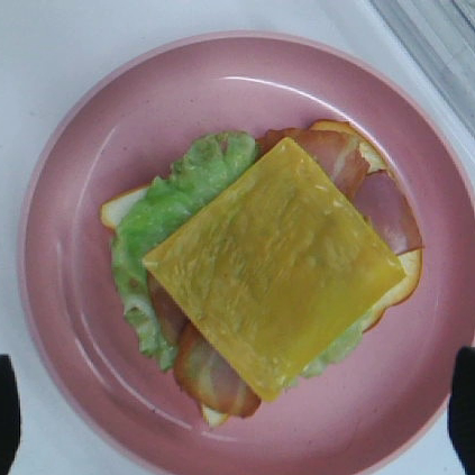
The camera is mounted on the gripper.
Let me know whether the yellow cheese square exceeds 3.8 centimetres in width. Yes or no?
Answer:
Yes
Distance, the yellow cheese square at pixel 277,264 to the pink round plate at pixel 335,427? Report lengths in centimeters. Digits only.
Answer:
8.9
